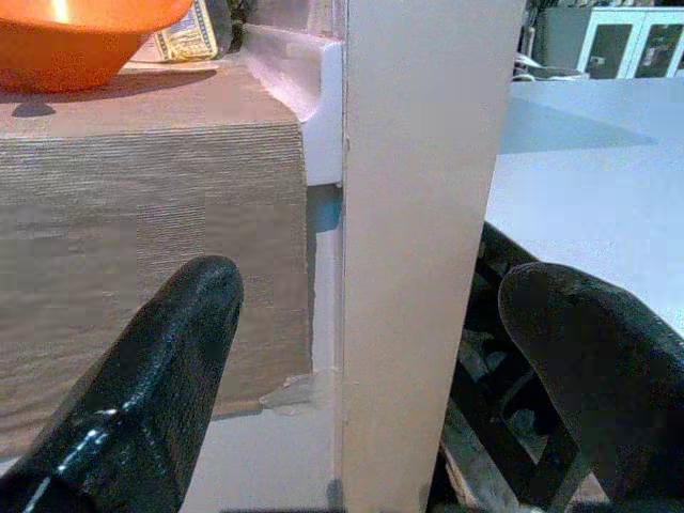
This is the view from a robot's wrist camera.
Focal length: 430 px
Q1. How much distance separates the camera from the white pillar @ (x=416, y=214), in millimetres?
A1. 252 mm

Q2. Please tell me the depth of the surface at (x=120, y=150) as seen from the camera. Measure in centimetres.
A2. 19.0 cm

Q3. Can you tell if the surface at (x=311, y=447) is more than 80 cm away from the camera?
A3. nope

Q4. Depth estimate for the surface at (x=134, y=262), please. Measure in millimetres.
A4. 219 mm

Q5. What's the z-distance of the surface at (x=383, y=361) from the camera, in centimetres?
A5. 30.7 cm

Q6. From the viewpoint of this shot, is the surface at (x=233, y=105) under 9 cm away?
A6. nope

